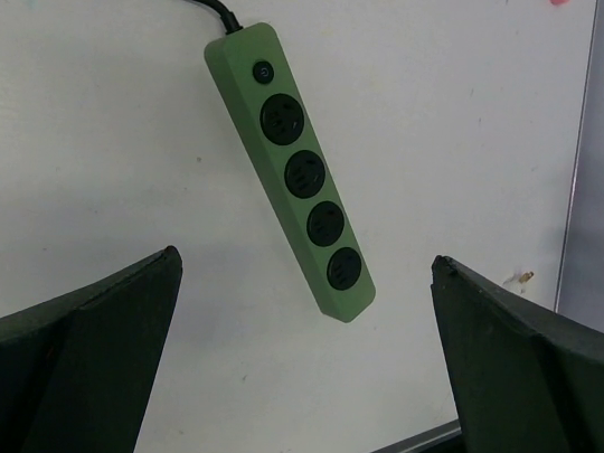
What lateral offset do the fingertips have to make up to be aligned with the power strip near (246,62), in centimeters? Left by 4.8 centimeters
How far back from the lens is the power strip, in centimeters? 29.5 centimeters
